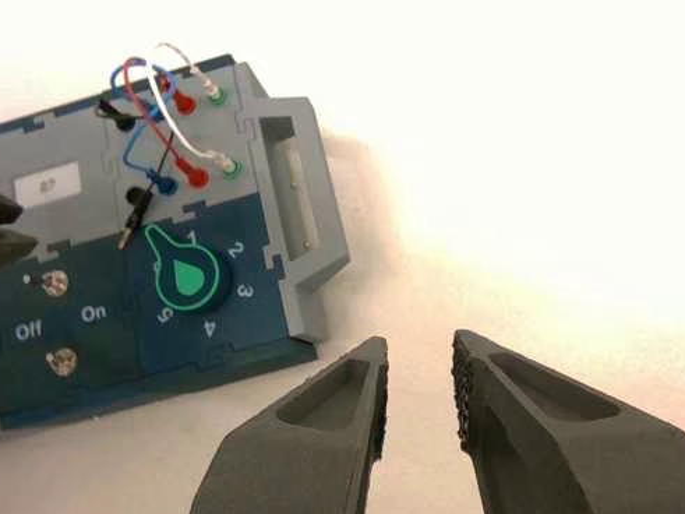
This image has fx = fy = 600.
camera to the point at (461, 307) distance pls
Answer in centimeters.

45 cm

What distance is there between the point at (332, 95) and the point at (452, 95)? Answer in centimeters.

10 cm

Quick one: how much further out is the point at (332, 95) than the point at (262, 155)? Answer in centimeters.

10 cm

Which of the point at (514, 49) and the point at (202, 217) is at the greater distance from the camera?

the point at (514, 49)

